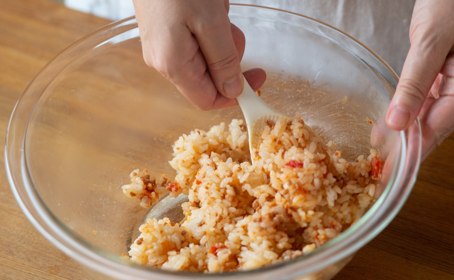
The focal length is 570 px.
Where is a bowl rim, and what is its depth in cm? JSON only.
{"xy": [138, 270], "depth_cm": 35.2}
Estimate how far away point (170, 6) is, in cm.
40.8
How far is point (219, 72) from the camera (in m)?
0.440
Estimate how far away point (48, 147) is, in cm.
46.2
